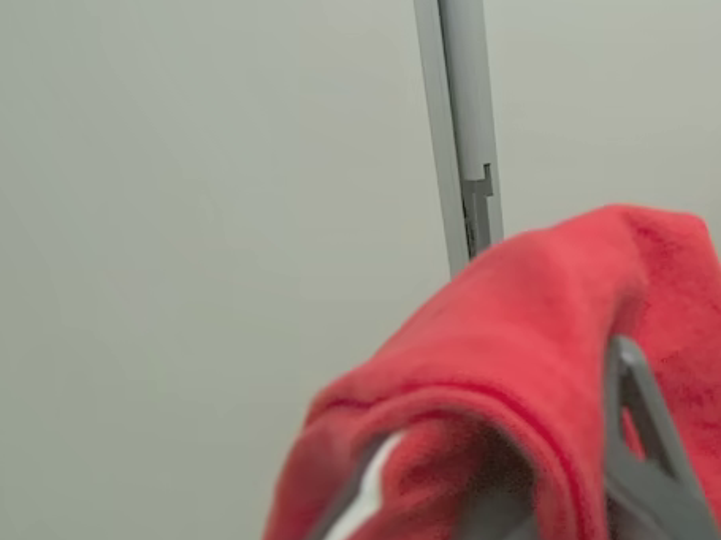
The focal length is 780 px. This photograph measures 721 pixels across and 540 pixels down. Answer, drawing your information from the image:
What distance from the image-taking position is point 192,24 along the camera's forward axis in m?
0.63

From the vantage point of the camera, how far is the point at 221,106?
2.155ft

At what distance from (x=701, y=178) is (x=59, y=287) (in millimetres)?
728

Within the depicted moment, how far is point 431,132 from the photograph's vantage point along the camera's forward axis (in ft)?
2.46

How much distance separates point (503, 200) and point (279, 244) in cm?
23.8

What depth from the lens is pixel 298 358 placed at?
732 mm

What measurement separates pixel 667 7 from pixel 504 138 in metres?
0.28

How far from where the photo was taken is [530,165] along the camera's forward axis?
0.81 m

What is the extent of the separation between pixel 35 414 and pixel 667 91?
712 millimetres

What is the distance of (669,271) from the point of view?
105mm

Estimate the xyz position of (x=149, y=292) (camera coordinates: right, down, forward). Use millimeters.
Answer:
(-152, 18, 660)

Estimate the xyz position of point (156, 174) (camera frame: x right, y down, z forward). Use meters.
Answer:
(-0.143, -0.069, 0.644)

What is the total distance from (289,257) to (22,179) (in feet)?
0.65

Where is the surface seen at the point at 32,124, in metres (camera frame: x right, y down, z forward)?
(-0.209, -0.096, 0.602)

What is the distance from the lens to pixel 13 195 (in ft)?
1.99

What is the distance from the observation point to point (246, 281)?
695 millimetres

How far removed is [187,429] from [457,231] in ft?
0.99

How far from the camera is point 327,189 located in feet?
2.34
